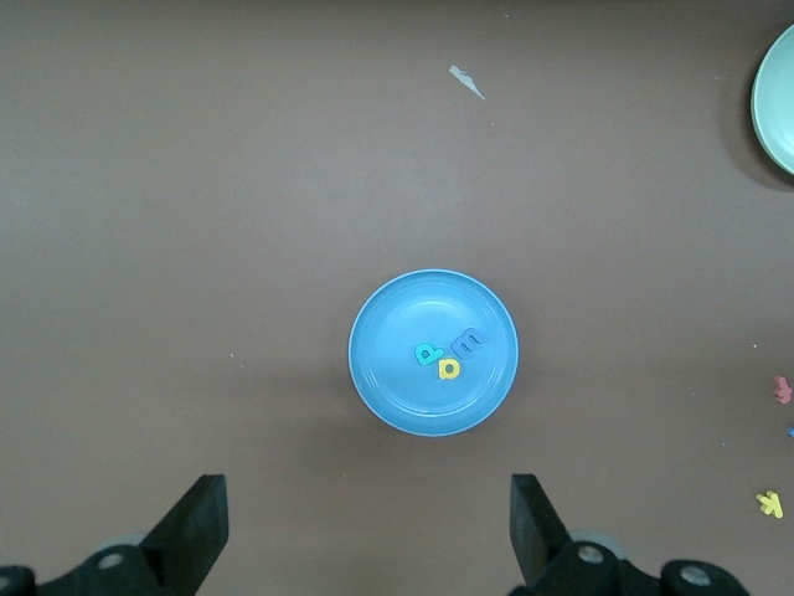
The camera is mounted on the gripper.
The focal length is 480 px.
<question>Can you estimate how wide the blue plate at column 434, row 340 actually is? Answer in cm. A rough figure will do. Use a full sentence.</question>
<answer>The span of the blue plate at column 434, row 340 from edge to edge is 20 cm.</answer>
